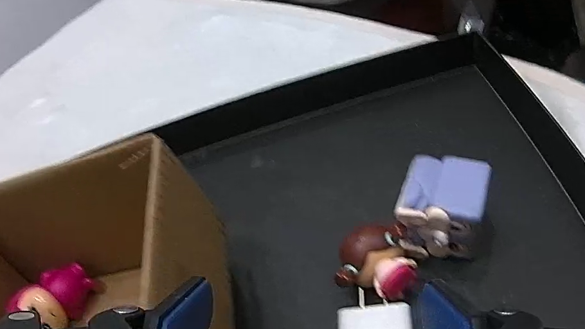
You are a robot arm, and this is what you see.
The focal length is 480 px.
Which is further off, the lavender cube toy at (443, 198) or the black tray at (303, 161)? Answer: the black tray
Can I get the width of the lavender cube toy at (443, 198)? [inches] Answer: 1.8 in
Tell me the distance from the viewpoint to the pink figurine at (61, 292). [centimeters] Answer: 24.7 cm
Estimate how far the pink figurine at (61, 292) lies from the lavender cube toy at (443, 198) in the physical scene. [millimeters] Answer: 220 mm
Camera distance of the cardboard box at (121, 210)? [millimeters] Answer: 246 mm
